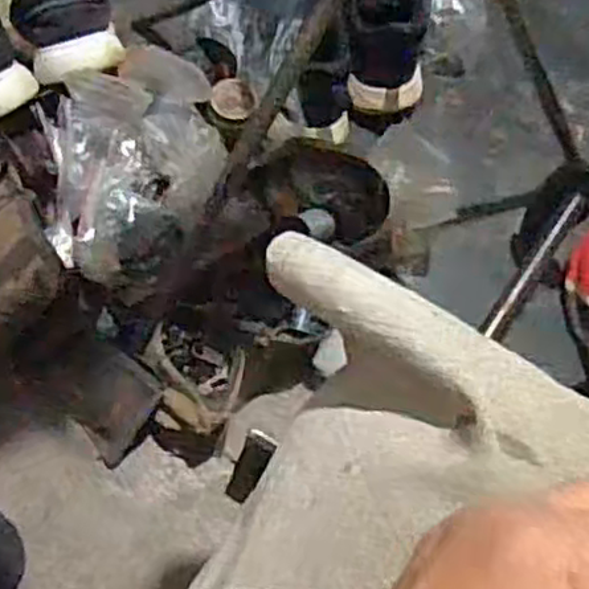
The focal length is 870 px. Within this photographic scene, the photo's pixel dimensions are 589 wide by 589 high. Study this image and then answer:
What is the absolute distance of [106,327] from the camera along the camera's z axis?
2.467ft

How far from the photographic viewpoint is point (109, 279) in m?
0.74

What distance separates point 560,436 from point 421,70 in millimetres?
657

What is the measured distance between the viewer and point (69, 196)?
734mm

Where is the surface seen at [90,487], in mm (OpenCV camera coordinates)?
(-184, 174, 767)

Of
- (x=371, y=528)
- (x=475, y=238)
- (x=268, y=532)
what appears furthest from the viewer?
(x=475, y=238)

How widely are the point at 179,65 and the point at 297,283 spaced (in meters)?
0.45

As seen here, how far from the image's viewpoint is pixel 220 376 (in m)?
0.77

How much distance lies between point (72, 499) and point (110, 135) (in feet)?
1.08

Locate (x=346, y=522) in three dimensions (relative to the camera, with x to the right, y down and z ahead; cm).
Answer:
(2.0, 9.1, 35.1)

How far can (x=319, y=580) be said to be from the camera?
0.34 metres

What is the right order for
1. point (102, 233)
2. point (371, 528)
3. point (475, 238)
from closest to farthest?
point (371, 528) → point (102, 233) → point (475, 238)

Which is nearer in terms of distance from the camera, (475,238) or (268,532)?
(268,532)

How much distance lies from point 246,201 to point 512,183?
34.1 cm

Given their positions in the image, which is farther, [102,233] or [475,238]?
[475,238]

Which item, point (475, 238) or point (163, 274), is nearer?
point (163, 274)

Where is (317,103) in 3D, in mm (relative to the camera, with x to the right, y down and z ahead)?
(20, -188, 863)

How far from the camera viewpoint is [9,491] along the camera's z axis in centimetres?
77.8

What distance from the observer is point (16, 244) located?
0.72 meters

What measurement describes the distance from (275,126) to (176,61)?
0.370ft

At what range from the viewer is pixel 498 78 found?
980 millimetres

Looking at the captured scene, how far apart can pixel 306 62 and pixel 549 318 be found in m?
0.35

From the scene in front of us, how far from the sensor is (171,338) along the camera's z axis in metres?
0.76
